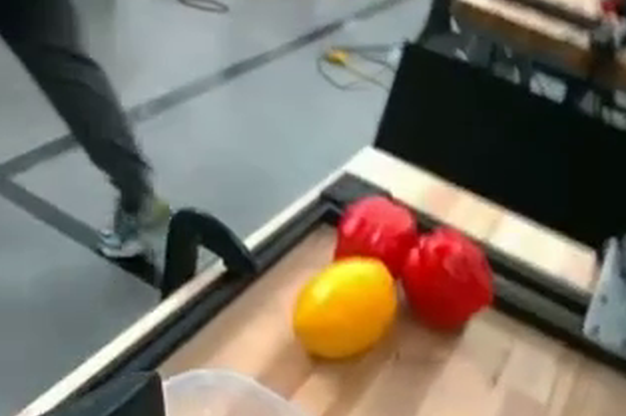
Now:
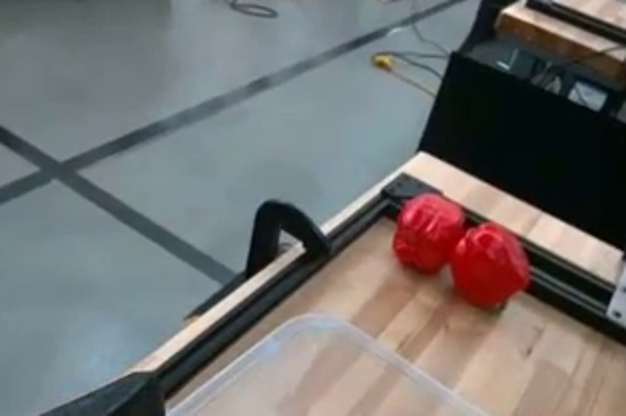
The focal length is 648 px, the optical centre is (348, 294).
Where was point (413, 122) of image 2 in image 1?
[368, 117]
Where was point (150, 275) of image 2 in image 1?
[89, 288]
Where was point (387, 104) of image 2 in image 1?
[341, 100]
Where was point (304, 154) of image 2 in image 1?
[256, 153]
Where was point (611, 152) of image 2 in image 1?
[575, 144]
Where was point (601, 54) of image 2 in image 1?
[562, 41]
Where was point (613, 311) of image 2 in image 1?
[590, 326]
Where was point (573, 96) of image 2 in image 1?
[533, 87]
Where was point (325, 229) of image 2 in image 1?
[251, 242]
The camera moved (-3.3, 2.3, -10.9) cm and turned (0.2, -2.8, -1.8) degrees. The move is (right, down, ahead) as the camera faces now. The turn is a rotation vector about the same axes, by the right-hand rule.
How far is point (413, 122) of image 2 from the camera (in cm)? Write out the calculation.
In image 1: (368, 117)
Lens distortion: small
Without the rotation = (368, 117) rotated by (-0.2, 2.8, 1.8) degrees = (405, 120)
Parallax in x = 405 − 413 = -8 px, too small to triangulate
Depth by eye ≈ 297.1 cm
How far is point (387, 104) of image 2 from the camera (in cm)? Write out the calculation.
In image 1: (341, 100)
Lens distortion: small
Without the rotation = (341, 100) rotated by (-0.2, 2.8, 1.8) degrees = (379, 103)
Parallax in x = 379 − 387 = -8 px, too small to triangulate
Depth by eye ≈ 303.8 cm
